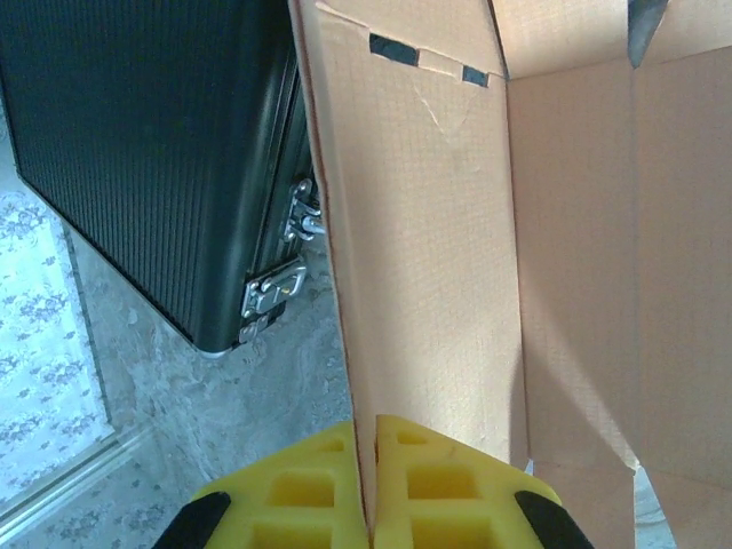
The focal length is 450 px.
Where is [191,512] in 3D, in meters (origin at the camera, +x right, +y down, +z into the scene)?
(-0.024, 0.032, 0.059)

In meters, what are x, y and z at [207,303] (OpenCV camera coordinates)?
(-0.080, 0.014, 0.223)

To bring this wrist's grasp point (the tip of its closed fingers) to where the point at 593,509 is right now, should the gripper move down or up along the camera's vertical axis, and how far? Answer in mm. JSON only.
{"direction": "down", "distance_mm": 59}

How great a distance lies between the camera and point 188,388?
44.4 centimetres

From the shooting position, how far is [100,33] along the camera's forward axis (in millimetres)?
184

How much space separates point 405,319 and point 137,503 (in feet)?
2.44

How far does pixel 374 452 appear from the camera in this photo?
0.08m

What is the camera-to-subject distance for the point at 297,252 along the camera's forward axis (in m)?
0.24

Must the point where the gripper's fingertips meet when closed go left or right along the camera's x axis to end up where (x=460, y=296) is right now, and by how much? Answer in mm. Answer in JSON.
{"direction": "right", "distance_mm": 27}

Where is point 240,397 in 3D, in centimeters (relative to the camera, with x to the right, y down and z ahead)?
(-10.9, 10.5, 38.3)

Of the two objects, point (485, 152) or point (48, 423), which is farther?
point (48, 423)

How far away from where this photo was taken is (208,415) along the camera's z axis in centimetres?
44.0

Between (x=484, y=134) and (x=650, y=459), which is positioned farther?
(x=650, y=459)

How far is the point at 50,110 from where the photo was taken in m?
0.24

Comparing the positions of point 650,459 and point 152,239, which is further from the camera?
point 152,239

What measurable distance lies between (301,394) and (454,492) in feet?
0.87

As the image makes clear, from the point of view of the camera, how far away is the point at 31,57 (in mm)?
226

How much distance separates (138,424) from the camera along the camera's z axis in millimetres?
588

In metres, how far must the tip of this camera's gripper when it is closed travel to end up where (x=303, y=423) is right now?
0.26

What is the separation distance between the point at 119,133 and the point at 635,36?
21.0 cm

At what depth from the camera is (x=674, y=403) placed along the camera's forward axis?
0.513ft

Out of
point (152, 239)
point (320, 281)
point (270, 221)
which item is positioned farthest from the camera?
point (320, 281)

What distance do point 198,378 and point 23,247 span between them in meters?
0.24

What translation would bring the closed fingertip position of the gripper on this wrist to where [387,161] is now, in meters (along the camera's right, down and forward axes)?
(0.003, -0.061, 0.007)

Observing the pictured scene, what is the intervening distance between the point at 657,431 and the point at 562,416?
3.2 cm

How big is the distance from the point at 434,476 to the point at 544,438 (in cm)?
13.3

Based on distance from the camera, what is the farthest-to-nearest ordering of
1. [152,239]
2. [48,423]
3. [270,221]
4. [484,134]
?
[48,423] > [152,239] > [270,221] > [484,134]
